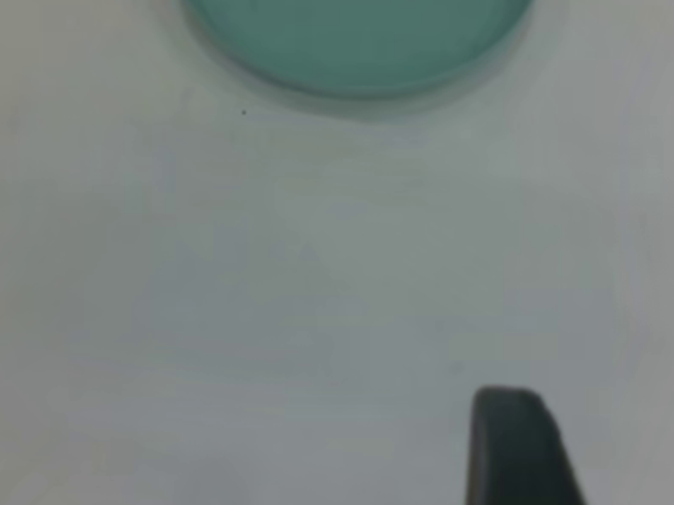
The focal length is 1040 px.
The camera is separated from point [33, 99] by 0.513 m.
Straight-line distance, point [185, 314] to point [198, 46]: 0.153 m.
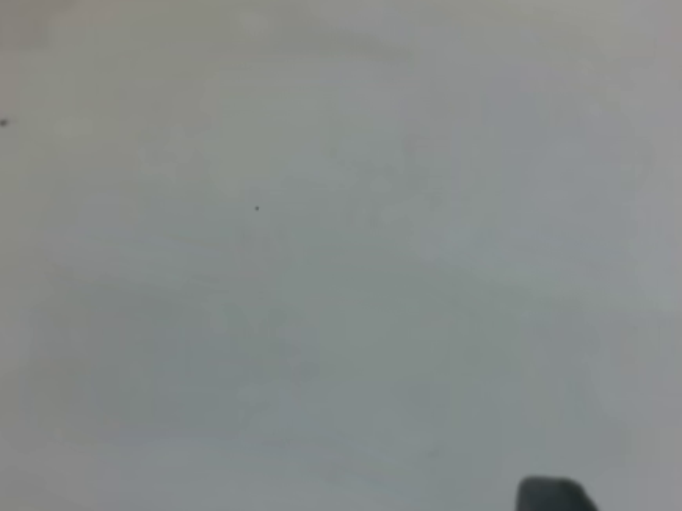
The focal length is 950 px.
The camera is separated from point [155, 369] by 0.464 m.
Straight-line distance, point [155, 369] to point [471, 58]: 0.279 m.
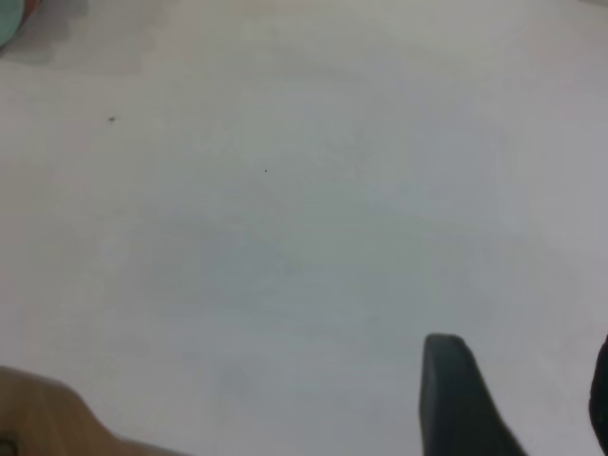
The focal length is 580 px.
The camera is separated from point [354, 383] by 0.429 m.
Straight-line distance, point [139, 412] to point [122, 370]: 0.035 m.
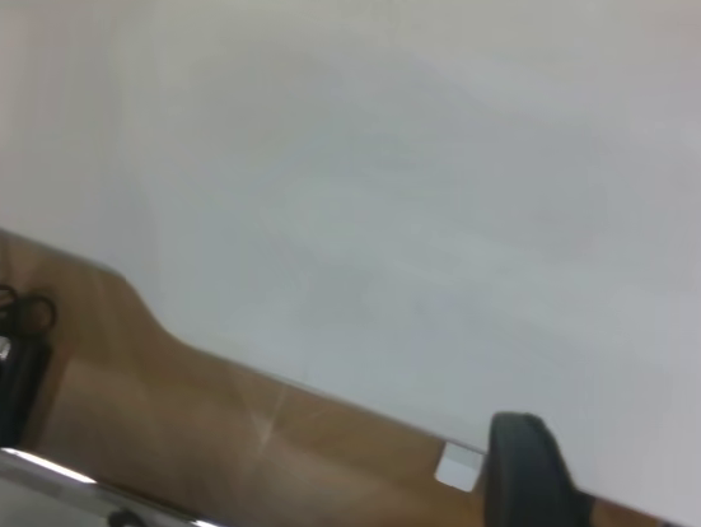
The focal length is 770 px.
The camera is separated from point [571, 236] by 0.423 m.
Straight-line distance, point [313, 499] to point [0, 381]: 0.551 m.
